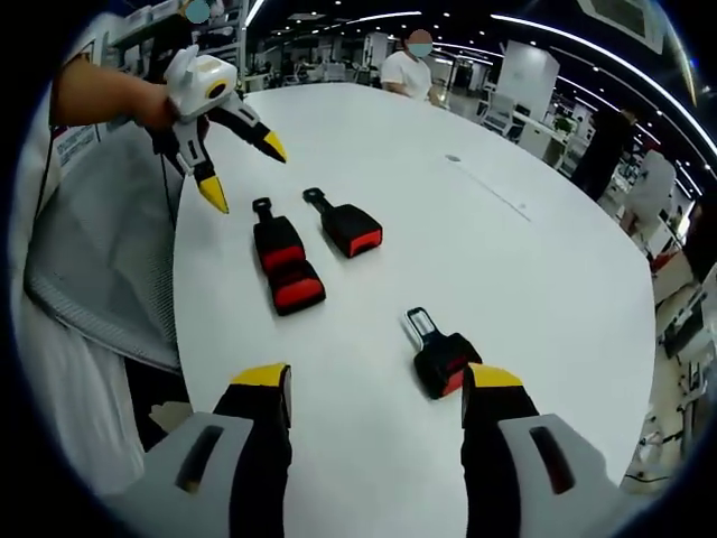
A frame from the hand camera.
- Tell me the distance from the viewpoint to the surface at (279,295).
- Close to 20.5 centimeters.
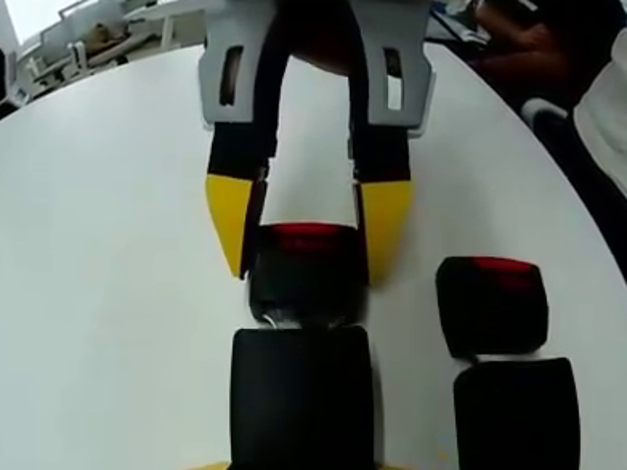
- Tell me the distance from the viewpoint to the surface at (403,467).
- Close to 10.9 centimeters.
